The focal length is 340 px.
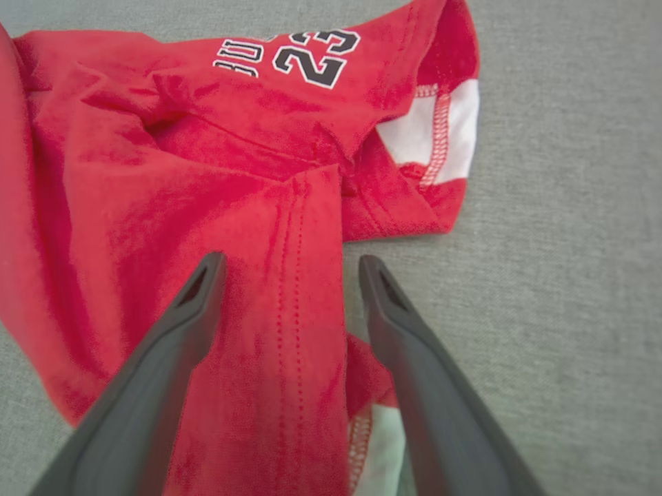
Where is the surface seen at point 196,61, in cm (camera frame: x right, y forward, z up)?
(-6.2, 14.7, 8.6)

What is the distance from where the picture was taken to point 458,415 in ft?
0.209

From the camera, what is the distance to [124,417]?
0.181 ft

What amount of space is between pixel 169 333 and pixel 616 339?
0.447 feet

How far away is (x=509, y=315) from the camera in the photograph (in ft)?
0.394

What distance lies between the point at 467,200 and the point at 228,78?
111 mm

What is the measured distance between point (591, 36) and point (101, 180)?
222 mm

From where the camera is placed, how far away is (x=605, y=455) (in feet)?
0.350

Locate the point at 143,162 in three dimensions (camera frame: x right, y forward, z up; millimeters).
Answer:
(-68, 115, 31)

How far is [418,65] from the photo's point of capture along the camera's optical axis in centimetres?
13.0

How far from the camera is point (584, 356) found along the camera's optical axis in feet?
0.377

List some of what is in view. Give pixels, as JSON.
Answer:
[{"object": "stitched red hem", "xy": [287, 289]}]

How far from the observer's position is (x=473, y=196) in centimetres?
13.6

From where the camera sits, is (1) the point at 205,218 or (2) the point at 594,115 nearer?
(1) the point at 205,218

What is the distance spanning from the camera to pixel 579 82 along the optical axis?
15.4 cm

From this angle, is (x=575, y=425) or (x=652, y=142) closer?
(x=575, y=425)

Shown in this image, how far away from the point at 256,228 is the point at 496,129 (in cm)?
10.8

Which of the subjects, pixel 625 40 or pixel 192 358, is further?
pixel 625 40
